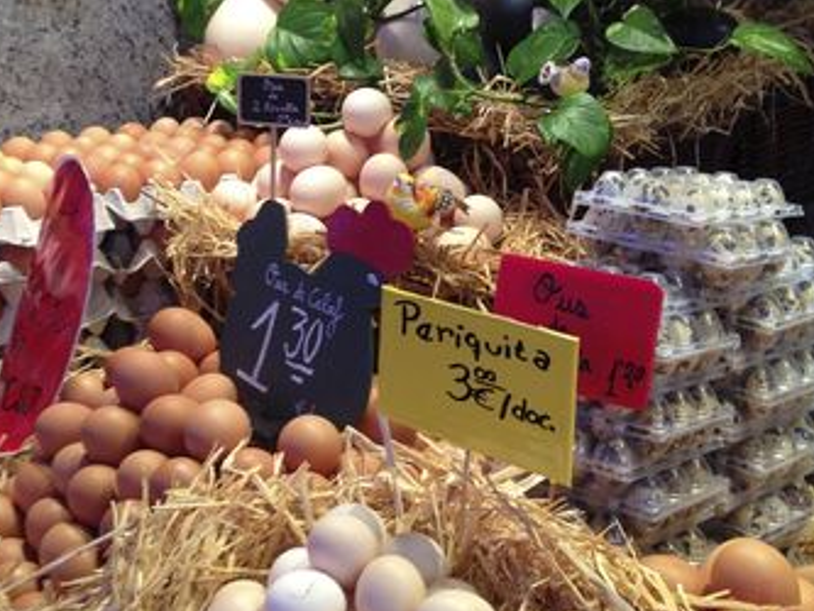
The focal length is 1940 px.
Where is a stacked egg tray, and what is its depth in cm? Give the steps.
Location: (712, 360)
Opposite edges: (707, 174), (717, 536)
Span in pixels = √((717 - 707)² + (536 - 174)²) = 362 px
Actual span ≈ 27.4 cm
Distance = focal length × actual span / span in pixels = 1940 × 27.4 / 362 = 146.8 cm
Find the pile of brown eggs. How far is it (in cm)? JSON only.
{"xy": [128, 450], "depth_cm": 141.5}
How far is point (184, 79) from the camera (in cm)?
205.8
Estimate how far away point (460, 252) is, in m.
1.62
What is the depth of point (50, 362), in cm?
147.7
